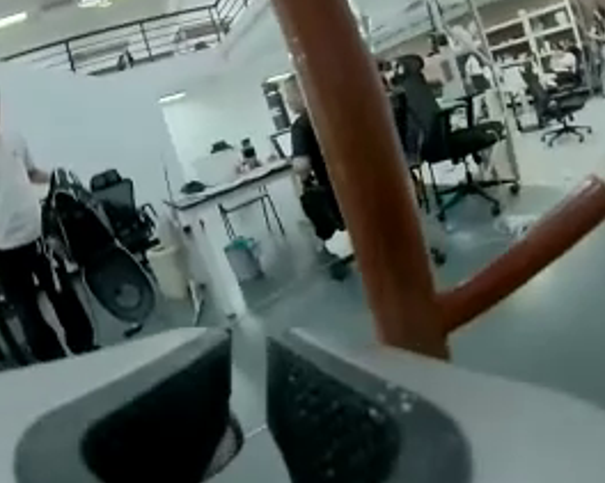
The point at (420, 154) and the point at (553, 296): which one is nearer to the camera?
The point at (553, 296)
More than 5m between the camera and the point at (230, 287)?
No
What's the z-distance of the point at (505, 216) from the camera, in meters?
Approximately 2.29m
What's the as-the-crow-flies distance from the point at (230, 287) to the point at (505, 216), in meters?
Approximately 1.98m
